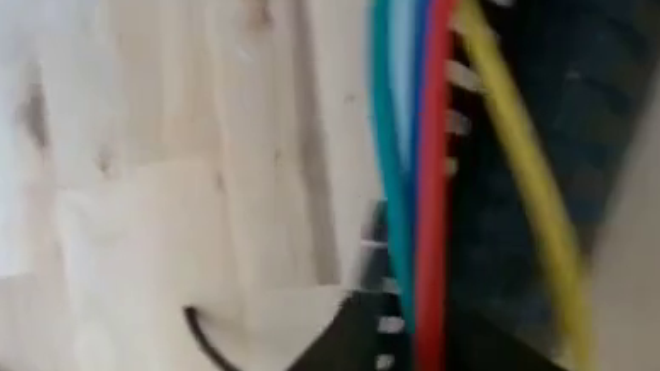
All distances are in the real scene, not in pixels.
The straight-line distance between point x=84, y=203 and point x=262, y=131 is 3.6 inches.
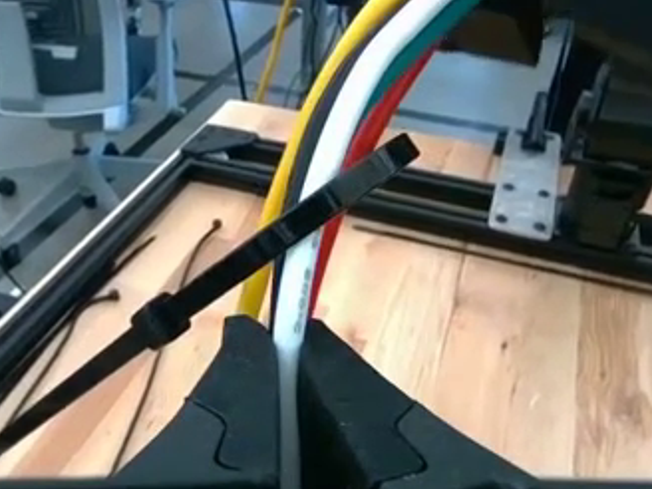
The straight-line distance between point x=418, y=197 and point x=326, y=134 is 20.5 inches.
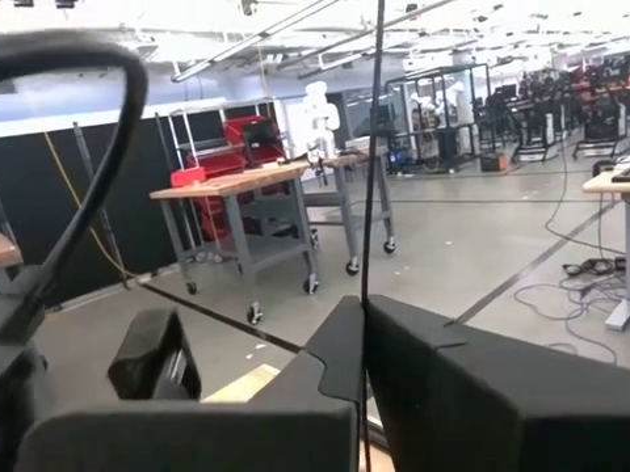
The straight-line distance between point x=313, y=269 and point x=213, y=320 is 34.6 inches.
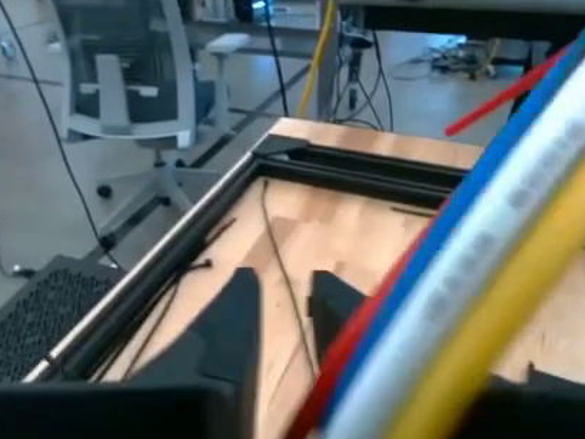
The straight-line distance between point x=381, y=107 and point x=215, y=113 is 57.6 inches.
